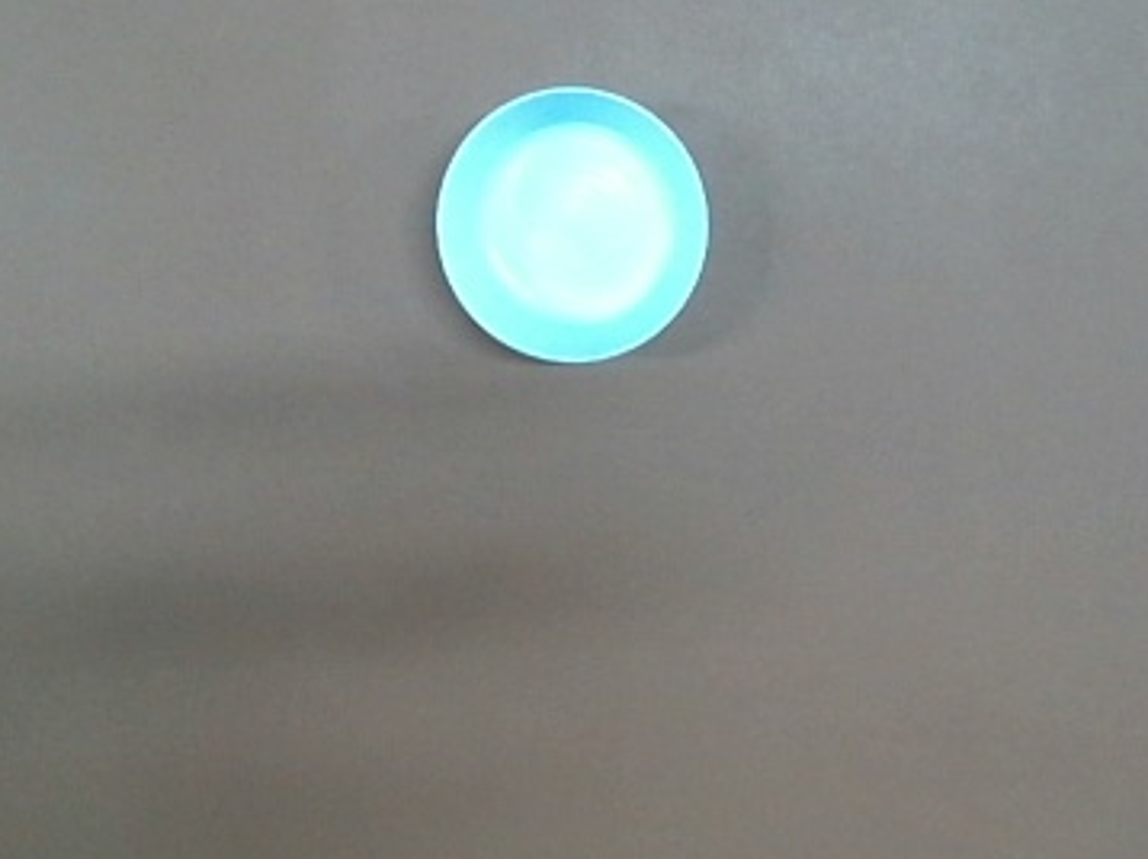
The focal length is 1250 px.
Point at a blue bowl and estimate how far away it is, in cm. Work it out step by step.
Position in the image: (575, 197)
Edges: (572, 88), (572, 360)
Size in the image = 360 - 88 = 272 px
True size ≈ 12.0 cm
Depth = focal length · true size / size in the image = 1250 · 12.0 / 272 = 55.1 cm
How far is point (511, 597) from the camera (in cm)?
61.9
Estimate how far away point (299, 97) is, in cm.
57.0
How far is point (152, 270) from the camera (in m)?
0.586
